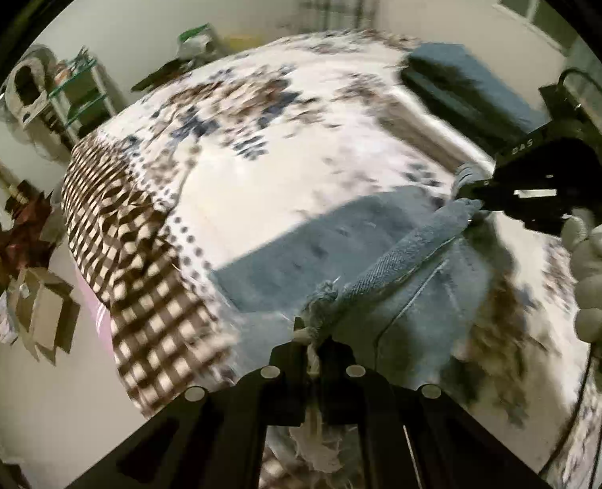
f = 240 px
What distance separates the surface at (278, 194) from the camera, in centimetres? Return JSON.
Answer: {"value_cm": 31.3}
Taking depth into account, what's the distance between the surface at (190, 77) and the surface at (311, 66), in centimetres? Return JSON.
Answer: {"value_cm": 35.3}
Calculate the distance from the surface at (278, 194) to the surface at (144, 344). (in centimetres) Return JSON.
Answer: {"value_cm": 24.9}
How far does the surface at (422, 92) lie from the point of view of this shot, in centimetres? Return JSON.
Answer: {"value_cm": 29.5}
